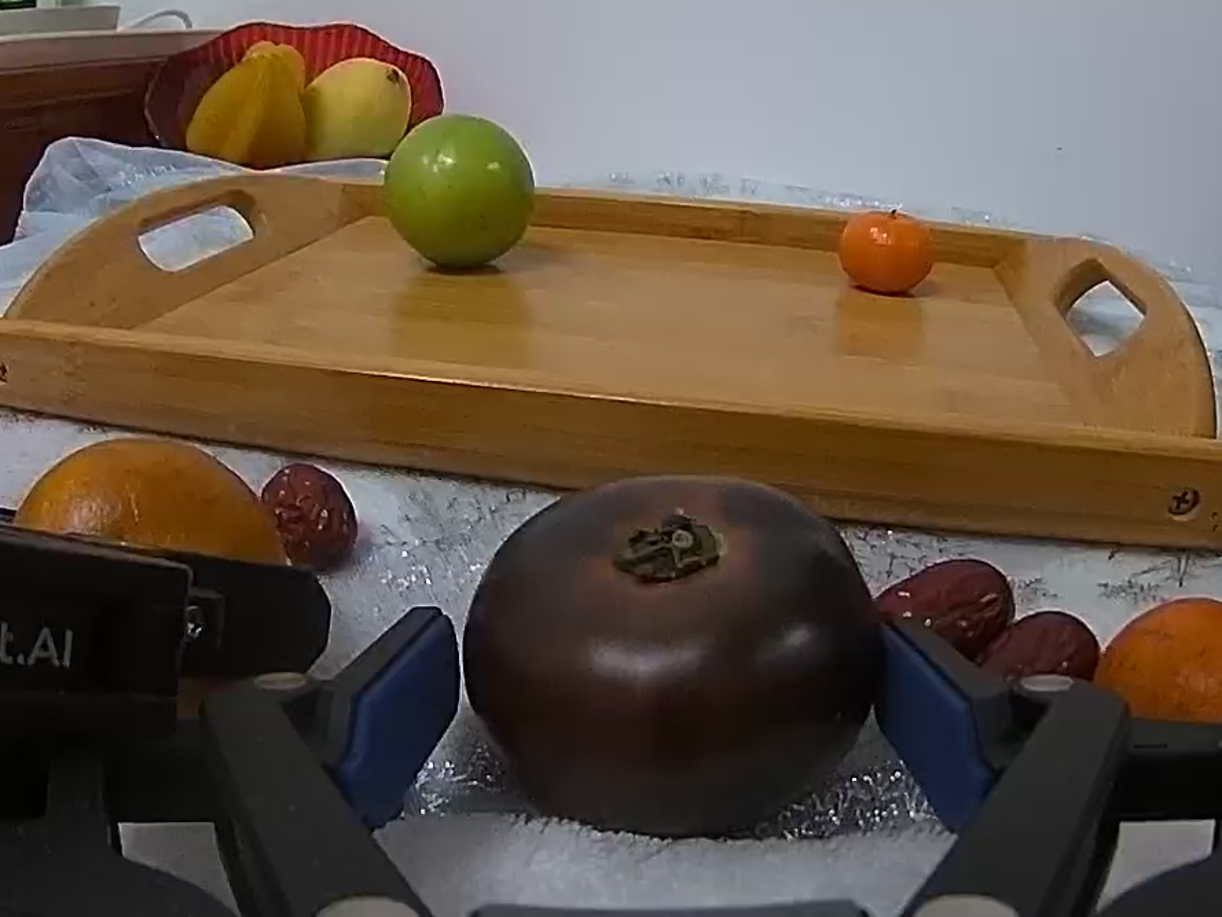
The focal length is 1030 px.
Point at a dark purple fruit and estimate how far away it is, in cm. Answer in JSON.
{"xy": [671, 645], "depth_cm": 12.1}
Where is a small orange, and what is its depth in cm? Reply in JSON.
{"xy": [1191, 657], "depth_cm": 14.7}
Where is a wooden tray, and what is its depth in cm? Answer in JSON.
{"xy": [649, 334], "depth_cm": 33.3}
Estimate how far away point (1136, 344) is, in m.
0.28
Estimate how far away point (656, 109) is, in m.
0.80
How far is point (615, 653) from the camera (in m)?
0.12
